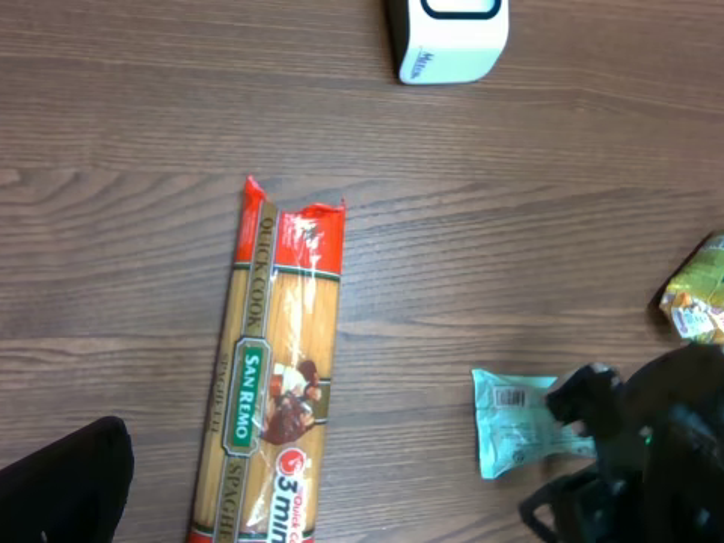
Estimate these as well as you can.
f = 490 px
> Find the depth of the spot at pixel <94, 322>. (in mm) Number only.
357
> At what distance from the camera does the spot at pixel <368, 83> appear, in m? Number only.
0.434
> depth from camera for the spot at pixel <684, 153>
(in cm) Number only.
50.3
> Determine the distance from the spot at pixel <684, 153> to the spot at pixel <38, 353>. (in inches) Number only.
24.2
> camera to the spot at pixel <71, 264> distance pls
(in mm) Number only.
360
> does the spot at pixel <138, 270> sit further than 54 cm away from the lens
No
